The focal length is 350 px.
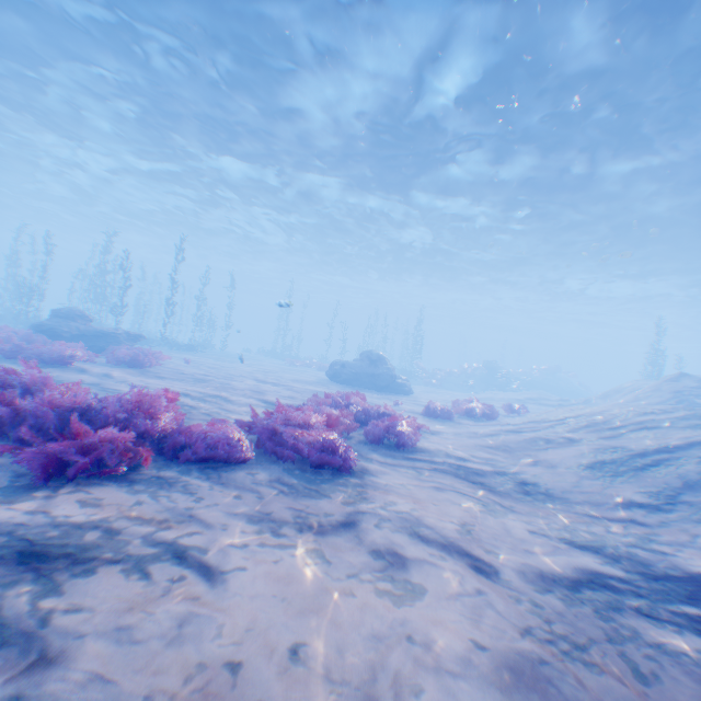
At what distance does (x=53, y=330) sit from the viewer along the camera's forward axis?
14.2 metres

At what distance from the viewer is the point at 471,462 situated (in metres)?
7.05

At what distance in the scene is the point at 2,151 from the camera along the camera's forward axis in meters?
26.8

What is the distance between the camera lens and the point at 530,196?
20688 mm

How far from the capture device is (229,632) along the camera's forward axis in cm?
211

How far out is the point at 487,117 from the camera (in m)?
15.0

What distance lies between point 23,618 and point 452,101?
18126mm

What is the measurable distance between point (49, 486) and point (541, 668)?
4391mm

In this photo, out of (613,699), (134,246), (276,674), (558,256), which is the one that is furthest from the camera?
(134,246)

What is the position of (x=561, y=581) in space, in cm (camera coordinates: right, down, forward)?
(197, 215, 327)

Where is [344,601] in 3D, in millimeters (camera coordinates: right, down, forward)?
(-43, 1811, 2525)

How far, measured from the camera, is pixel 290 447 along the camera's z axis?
530 cm

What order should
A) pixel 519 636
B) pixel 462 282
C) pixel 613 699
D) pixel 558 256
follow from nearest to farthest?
pixel 613 699, pixel 519 636, pixel 558 256, pixel 462 282

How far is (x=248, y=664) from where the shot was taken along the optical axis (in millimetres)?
1920

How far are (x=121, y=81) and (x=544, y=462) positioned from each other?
75.7 feet

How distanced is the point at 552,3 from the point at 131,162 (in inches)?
1035

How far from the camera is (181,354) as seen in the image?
74.1ft

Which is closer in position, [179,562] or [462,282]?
[179,562]

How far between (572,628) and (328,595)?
1866 millimetres

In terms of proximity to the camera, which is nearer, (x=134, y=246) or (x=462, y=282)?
(x=462, y=282)

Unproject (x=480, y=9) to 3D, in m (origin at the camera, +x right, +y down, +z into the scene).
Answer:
(3.93, -10.32, 10.60)

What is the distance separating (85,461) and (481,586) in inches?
160

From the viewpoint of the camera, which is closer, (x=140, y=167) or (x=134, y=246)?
(x=140, y=167)
